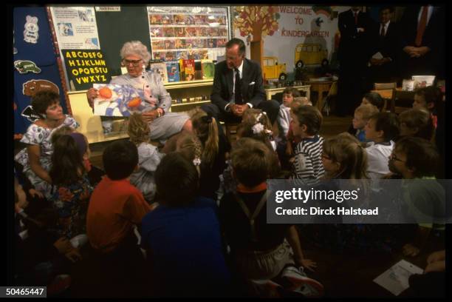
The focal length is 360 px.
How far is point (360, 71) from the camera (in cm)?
408.3
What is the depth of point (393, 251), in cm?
167.3
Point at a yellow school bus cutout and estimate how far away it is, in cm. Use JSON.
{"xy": [310, 55], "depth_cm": 465.4}
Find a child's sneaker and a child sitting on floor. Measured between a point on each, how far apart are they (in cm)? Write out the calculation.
Child's sneaker: pixel (301, 282), depth: about 146.7 cm
Child sitting on floor: pixel (253, 228), depth: about 140.0 cm
Offset in the image plane: about 30.7 cm
Depth offset = 146.7 - 140.0 = 6.7 cm
Distance = sqrt(offset in the image plane^2 + depth offset^2) = sqrt(30.7^2 + 6.7^2) = 31.4 cm
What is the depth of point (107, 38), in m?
3.39
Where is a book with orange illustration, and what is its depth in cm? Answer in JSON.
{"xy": [119, 100], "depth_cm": 241.6}
